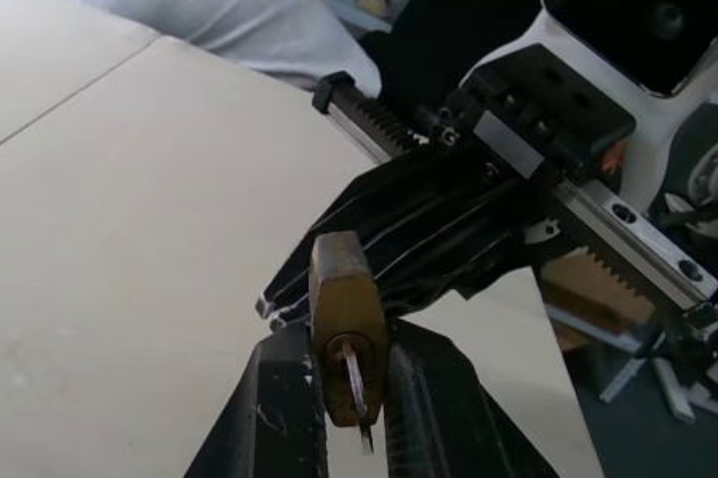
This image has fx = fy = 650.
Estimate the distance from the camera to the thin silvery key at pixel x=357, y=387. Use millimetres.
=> The z-distance from the camera to the thin silvery key at pixel x=357, y=387 is 89 millimeters.
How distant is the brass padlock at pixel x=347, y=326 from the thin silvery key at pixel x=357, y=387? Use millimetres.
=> The vector from the thin silvery key at pixel x=357, y=387 to the brass padlock at pixel x=347, y=326 has a length of 9 millimeters.
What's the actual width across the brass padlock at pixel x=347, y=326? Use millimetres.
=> Measured across, the brass padlock at pixel x=347, y=326 comes to 11 millimeters.
